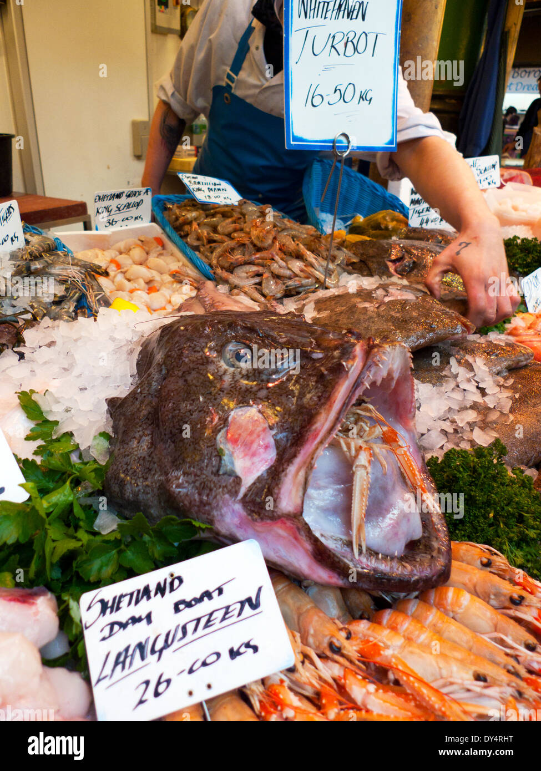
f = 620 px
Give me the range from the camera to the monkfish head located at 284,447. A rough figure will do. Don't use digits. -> forty-six centimetres
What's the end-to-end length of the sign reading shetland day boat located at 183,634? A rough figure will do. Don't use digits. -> fifteen centimetres
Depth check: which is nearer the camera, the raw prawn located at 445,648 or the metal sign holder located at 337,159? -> the raw prawn
